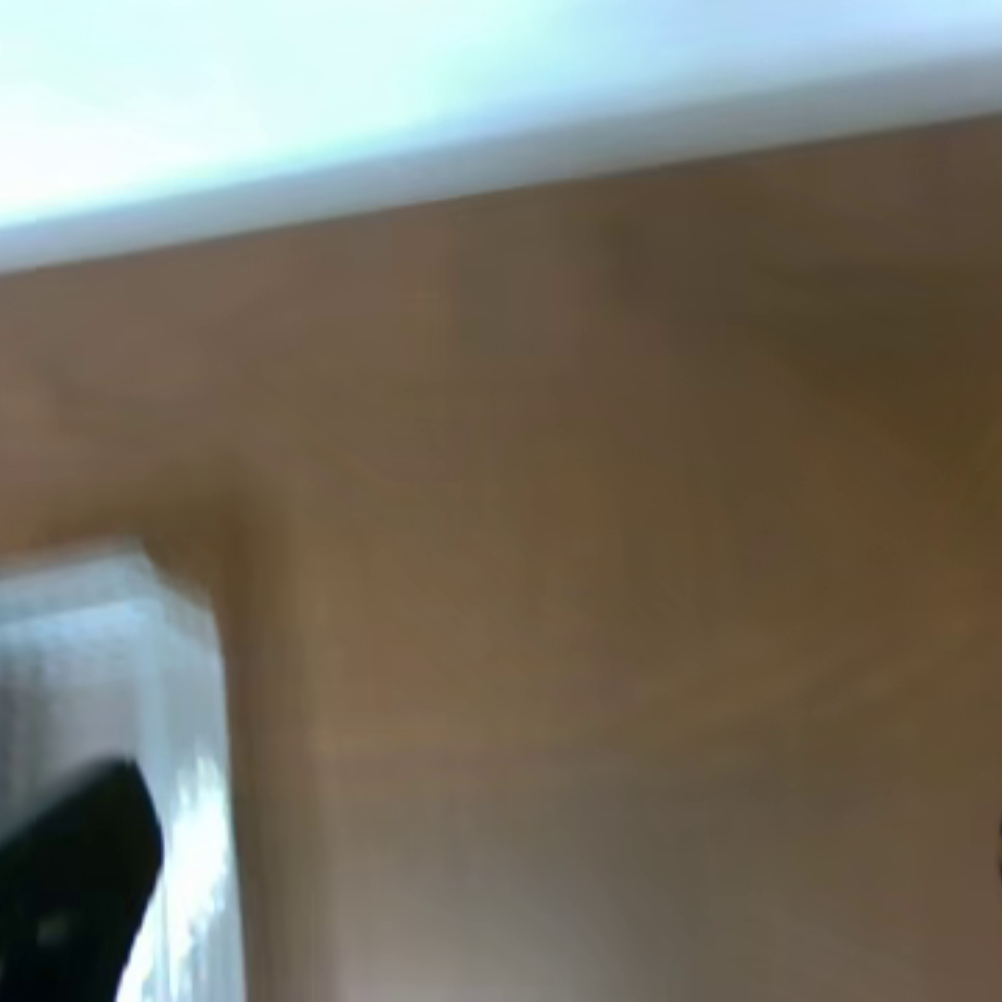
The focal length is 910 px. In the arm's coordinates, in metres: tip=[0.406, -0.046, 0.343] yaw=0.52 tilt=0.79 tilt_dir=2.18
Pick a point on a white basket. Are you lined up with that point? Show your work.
White basket: pixel (48, 666)
Going straight down, the gripper lands at: (632, 834)
Offset right in the image ≈ -0.282 m
Offset up in the image ≈ 0.074 m
Image right, in the arm's axes = (cos(yaw), sin(yaw)) = (cos(0.52), sin(0.52)) = (0.868, 0.497)
Image up, in the arm's axes = (-sin(yaw), cos(yaw)) = (-0.497, 0.868)
Move = offset right × image right + offset up × image up = -0.282 × (0.868, 0.497) + 0.074 × (-0.497, 0.868) = (-0.282, -0.076) m
New position = tip + move = (0.406, -0.046) + (-0.282, -0.076) = (0.124, -0.122) m
Length of the move = √((-0.282)² + (-0.076)²) = 0.292 m
Lined up (within 0.02 m)? 0.292 ≥ 0.02, so no
